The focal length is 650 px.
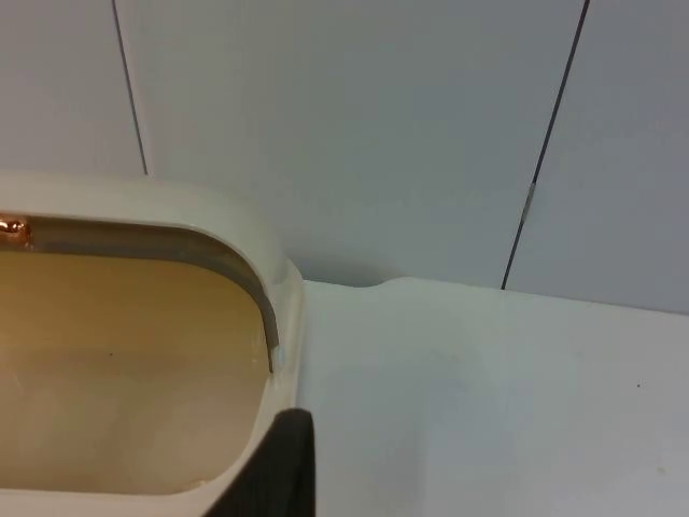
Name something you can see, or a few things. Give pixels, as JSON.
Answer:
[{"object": "small copper-coloured fitting", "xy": [10, 229]}]

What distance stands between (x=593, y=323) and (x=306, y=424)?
656 millimetres

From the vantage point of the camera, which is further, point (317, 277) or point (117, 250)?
point (317, 277)

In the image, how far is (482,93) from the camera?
58.2cm

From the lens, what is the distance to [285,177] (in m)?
0.678

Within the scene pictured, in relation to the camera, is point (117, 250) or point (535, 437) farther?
point (535, 437)

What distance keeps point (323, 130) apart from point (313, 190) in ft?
0.238

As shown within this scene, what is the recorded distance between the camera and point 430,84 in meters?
0.584

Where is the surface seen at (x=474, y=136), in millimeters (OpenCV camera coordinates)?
(122, -132, 613)

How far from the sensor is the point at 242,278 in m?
0.396

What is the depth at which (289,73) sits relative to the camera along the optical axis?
1.963ft

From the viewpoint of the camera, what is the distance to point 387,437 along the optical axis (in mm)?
579

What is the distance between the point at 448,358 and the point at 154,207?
1.200ft

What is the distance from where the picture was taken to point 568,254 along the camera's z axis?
691 mm

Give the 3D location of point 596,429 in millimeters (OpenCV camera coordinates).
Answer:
(230, 138, 600)

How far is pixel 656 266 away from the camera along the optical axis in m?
0.685

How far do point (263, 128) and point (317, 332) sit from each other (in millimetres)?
210

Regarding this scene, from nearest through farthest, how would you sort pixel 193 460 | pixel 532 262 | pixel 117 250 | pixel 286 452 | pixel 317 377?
pixel 286 452, pixel 117 250, pixel 193 460, pixel 317 377, pixel 532 262
